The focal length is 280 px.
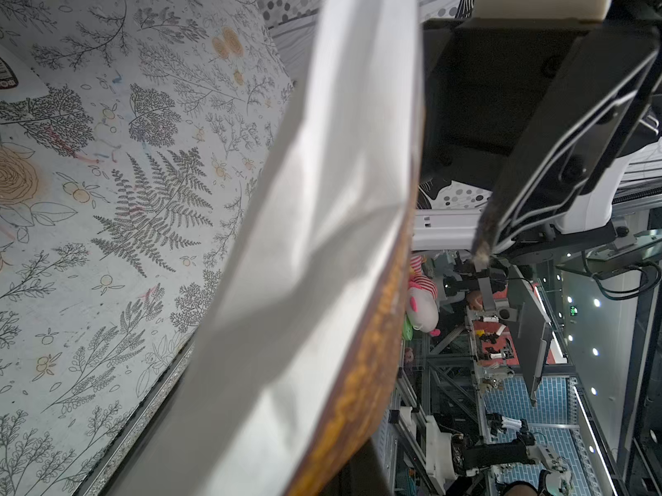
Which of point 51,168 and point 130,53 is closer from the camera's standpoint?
point 51,168

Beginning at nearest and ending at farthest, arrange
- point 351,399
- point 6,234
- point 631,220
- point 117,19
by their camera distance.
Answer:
point 351,399
point 6,234
point 117,19
point 631,220

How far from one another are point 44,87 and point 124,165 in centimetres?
7.0

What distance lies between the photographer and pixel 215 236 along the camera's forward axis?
34.0 cm

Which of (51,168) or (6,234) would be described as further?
(51,168)

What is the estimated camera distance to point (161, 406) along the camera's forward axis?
25.7cm

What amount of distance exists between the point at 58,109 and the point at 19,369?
0.606 feet

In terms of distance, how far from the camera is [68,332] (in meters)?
0.208

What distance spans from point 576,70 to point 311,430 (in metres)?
0.127

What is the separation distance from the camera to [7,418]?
176 mm

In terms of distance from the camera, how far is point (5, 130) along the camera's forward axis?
200 mm

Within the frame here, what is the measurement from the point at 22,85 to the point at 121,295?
0.505 ft

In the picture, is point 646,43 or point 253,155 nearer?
point 646,43

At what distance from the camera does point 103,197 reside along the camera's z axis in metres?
0.244

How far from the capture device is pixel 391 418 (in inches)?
27.23

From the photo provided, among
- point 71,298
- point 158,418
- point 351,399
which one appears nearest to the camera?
point 351,399

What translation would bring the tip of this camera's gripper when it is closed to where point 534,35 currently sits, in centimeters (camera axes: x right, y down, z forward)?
(7.7, -12.8, 1.2)

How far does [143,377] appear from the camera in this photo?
245mm

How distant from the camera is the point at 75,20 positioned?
25.3 centimetres

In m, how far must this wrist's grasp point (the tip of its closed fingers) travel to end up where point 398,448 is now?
0.805

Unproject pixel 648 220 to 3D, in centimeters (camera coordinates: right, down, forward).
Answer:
(69.1, -5.7, 59.4)

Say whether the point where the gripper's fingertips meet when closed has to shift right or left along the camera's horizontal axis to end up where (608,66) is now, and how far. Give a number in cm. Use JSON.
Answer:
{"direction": "right", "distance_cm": 8.7}

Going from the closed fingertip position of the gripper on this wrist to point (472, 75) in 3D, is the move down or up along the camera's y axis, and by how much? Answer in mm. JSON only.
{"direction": "up", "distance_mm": 125}

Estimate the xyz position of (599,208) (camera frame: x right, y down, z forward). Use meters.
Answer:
(0.327, -0.046, 0.335)

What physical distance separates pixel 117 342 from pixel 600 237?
557 mm

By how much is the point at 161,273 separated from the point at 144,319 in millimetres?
42

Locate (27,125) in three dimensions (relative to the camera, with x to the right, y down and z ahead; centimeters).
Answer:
(-22.4, -8.5, 21.1)
